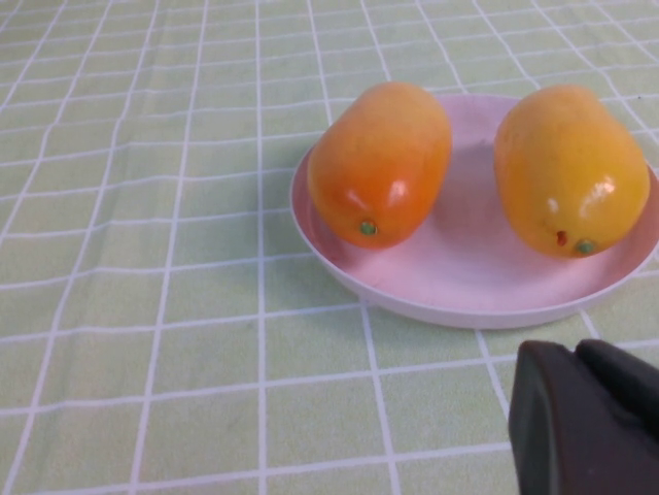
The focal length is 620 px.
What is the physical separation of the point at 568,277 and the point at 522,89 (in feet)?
0.617

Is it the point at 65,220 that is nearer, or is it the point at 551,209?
the point at 551,209

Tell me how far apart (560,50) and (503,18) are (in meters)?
0.073

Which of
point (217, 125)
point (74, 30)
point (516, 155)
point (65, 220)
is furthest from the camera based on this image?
point (74, 30)

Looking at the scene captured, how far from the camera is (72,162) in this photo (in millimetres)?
407

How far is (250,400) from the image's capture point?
260 millimetres

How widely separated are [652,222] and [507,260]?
0.067 meters

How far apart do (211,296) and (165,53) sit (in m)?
0.297

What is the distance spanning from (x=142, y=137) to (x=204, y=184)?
7.7 cm

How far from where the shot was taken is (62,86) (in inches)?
19.29

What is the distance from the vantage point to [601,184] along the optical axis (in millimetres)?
265

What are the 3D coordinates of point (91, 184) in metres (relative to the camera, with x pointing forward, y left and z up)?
(0.388, 0.145, 0.045)

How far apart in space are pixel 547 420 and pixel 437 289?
211 mm

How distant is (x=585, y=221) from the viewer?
264 mm

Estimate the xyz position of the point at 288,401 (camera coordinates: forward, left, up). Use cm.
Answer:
(25.8, 1.5, -6.0)

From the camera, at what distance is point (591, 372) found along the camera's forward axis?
0.096 meters

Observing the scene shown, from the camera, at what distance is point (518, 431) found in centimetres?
10.9

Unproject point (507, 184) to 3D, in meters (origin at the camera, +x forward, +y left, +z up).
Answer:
(0.296, -0.086, 0.034)

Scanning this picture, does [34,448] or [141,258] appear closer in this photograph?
[34,448]

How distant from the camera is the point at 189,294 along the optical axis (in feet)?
1.015

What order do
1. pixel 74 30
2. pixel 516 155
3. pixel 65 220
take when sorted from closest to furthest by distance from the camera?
pixel 516 155 < pixel 65 220 < pixel 74 30

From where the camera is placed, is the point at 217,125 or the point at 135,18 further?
the point at 135,18

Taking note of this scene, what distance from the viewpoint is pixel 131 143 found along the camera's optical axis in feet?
1.375
